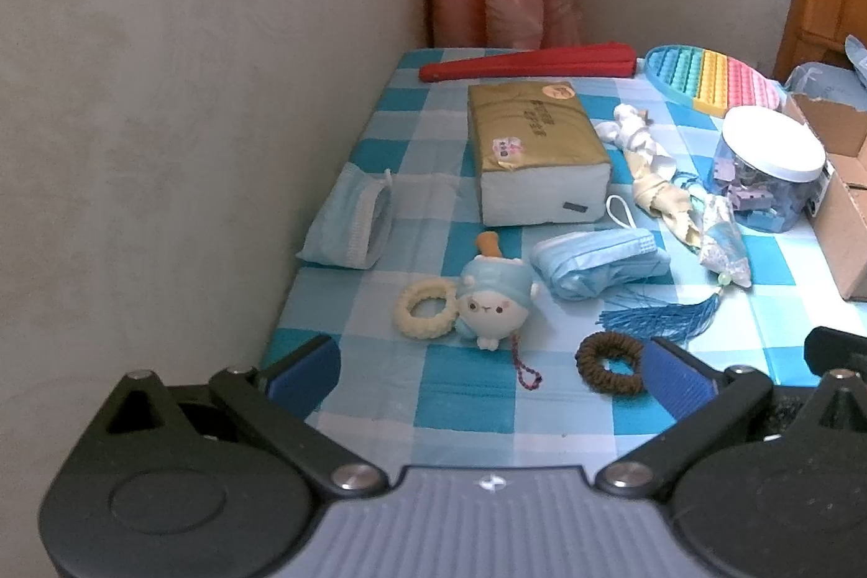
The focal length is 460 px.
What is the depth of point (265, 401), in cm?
7.7
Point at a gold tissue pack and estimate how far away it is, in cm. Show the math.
Position in the image: (535, 152)
Edges: (474, 155), (604, 148)
Span in the image = √((604 - 474)² + (155 - 148)²) = 130 px
Real span ≈ 9.3 cm
Depth = focal length × real span / span in the image = 460 × 9.3 / 130 = 32.9 cm
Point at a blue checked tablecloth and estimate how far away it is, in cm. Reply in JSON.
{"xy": [435, 410], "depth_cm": 24.1}
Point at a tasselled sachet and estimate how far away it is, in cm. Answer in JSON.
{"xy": [721, 239], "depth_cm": 30.2}
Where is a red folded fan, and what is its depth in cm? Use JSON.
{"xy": [529, 68], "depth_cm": 53.3}
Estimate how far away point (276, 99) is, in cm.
26.9
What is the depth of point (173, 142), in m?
0.172
